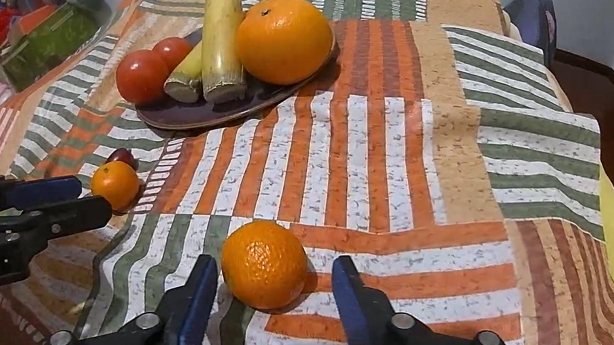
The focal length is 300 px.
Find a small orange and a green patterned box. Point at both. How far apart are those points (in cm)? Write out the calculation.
Small orange: at (263, 258), depth: about 11.1 cm
Green patterned box: at (68, 29), depth: about 110.9 cm
Difference in the image plane: about 134.1 cm
Depth difference = 110.9 - 11.1 = 99.8 cm
Straight-line distance = sqrt(difference in the image plane^2 + depth difference^2) = sqrt(134.1^2 + 99.8^2) = 167.2 cm
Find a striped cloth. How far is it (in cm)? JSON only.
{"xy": [436, 159], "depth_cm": 16.2}
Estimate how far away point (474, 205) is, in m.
0.13
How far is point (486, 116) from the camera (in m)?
0.15
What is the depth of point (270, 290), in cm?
10.8
